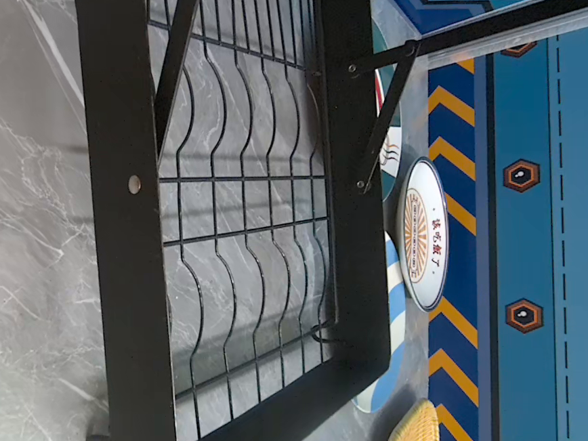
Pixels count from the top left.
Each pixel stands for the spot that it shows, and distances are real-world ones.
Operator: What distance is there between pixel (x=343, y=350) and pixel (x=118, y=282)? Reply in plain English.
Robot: The vector from pixel (x=343, y=350) to pixel (x=118, y=282) has a length of 29.7 centimeters.
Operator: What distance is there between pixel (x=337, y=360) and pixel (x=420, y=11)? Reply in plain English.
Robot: The vector from pixel (x=337, y=360) to pixel (x=420, y=11) has a length of 58.5 centimeters.
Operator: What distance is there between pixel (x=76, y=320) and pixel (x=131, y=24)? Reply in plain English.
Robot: The vector from pixel (x=76, y=320) to pixel (x=131, y=24) has a length of 14.9 centimeters.
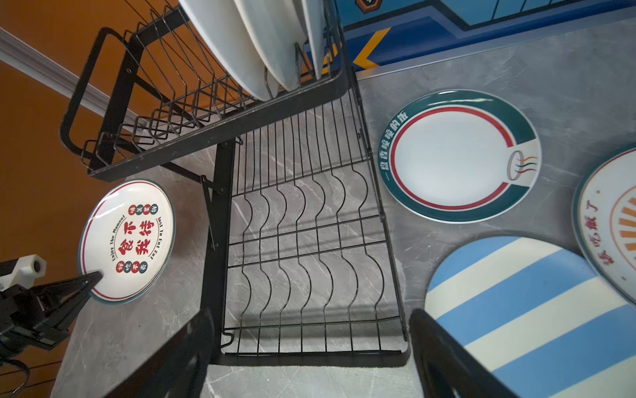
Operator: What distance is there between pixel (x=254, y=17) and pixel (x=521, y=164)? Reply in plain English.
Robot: The vector from pixel (x=254, y=17) to pixel (x=521, y=164) has a length of 35.5 centimeters.
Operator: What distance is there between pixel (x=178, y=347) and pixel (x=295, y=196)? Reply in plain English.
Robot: The vector from pixel (x=178, y=347) to pixel (x=295, y=196) has a length of 34.7 centimeters.
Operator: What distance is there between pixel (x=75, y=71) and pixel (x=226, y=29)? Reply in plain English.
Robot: The vector from pixel (x=75, y=71) to pixel (x=226, y=29) has a length of 73.5 centimeters.
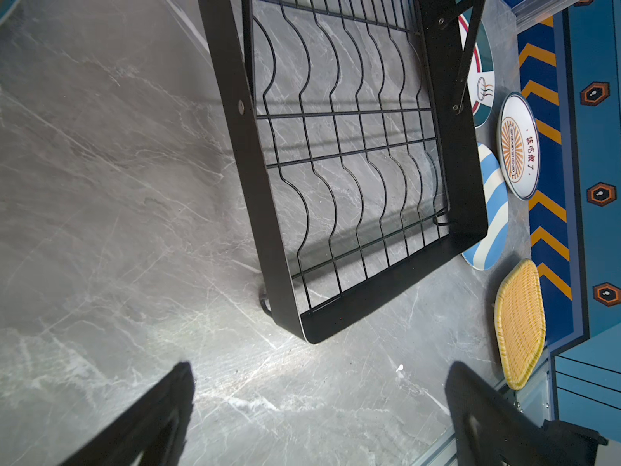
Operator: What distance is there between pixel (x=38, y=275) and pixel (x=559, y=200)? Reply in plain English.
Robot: The vector from pixel (x=38, y=275) to pixel (x=559, y=200) has a length of 84.6 centimeters.
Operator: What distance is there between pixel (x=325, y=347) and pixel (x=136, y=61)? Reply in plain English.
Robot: The vector from pixel (x=325, y=347) to pixel (x=136, y=61) has a length of 27.6 centimeters.
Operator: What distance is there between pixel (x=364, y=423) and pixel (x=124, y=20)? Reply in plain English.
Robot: The vector from pixel (x=364, y=423) to pixel (x=124, y=20) has a length of 40.8 centimeters.
